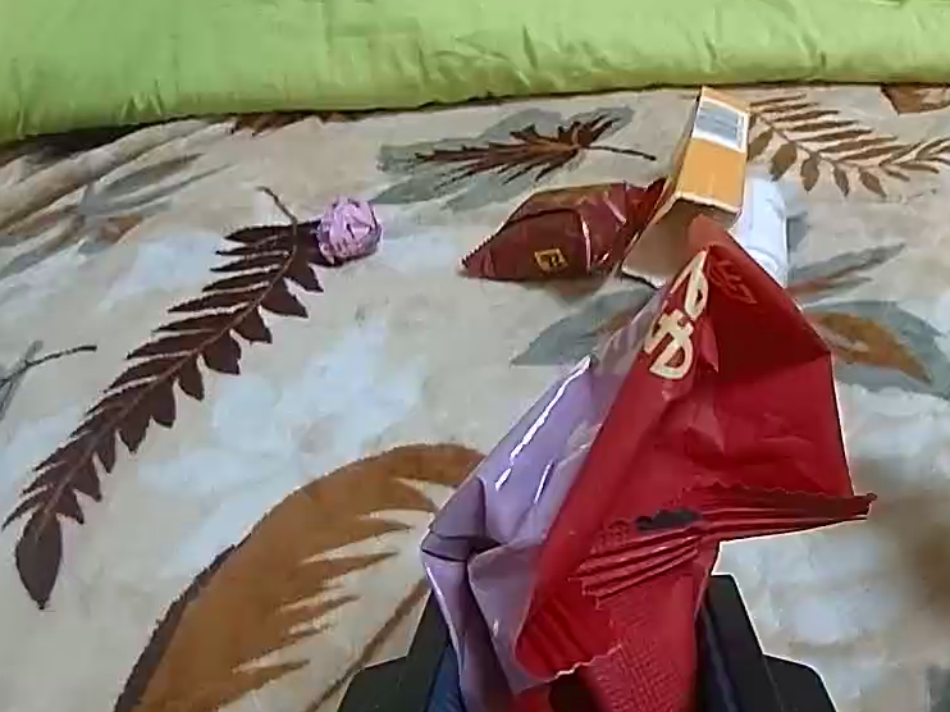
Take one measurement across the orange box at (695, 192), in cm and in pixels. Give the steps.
Actual size ~ 2.8 cm
Endpoints: (668, 180), (739, 212)
Size in pixels = sqrt((739 - 668)**2 + (212 - 180)**2) = 78 px
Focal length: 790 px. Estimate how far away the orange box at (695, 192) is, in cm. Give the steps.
Distance from the camera = focal length * actual size / size in pixels = 790 * 2.8 / 78 = 28.4 cm
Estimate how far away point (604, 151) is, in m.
0.408
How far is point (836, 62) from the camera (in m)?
0.477
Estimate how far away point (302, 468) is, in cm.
22.4
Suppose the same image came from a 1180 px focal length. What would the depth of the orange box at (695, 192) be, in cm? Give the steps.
Distance from the camera = focal length * actual size / size in pixels = 1180 * 2.8 / 78 = 42.4 cm
